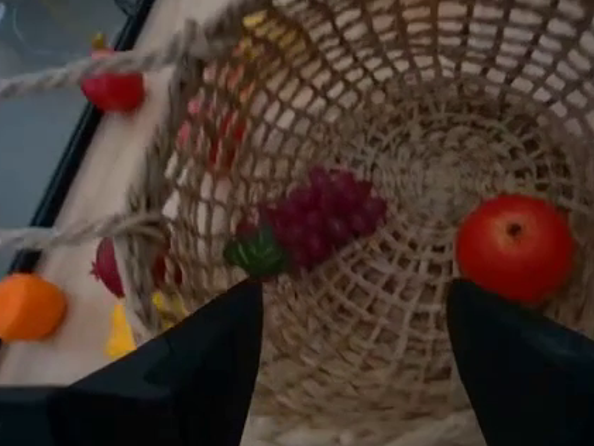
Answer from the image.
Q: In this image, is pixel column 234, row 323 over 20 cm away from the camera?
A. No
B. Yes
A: A
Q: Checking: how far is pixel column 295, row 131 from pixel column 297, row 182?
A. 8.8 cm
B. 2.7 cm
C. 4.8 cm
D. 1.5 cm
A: C
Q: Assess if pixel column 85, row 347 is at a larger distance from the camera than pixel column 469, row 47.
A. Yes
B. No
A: A
